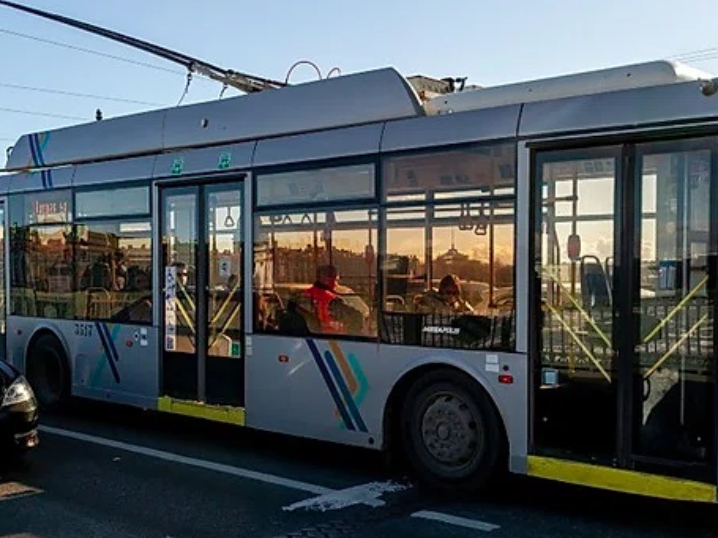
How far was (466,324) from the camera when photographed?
732 centimetres

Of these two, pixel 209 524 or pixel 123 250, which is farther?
pixel 123 250

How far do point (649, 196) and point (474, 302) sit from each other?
1.60m

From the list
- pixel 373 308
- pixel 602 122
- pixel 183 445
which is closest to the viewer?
pixel 602 122

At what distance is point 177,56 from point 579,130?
7.47 meters

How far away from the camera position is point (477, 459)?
727 cm

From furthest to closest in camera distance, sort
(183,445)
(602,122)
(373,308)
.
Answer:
1. (183,445)
2. (373,308)
3. (602,122)

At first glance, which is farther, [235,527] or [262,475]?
[262,475]

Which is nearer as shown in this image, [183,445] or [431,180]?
[431,180]

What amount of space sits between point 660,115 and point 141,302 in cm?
608

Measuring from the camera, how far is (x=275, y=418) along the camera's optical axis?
883 cm

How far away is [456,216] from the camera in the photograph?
738 cm

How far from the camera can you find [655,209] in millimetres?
6319

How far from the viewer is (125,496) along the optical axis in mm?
7593

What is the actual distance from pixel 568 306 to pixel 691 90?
168 centimetres

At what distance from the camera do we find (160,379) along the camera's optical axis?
33.0 feet

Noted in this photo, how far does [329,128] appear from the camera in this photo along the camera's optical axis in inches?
337

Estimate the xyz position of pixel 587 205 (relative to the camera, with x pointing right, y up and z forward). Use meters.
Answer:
(1.60, 0.44, 6.65)

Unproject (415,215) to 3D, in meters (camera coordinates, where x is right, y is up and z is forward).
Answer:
(0.46, 0.43, 7.66)

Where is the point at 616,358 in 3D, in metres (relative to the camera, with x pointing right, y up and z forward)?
(1.75, -0.61, 6.45)

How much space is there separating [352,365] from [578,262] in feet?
7.61

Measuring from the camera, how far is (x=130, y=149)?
1075 centimetres

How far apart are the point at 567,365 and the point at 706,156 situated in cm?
172
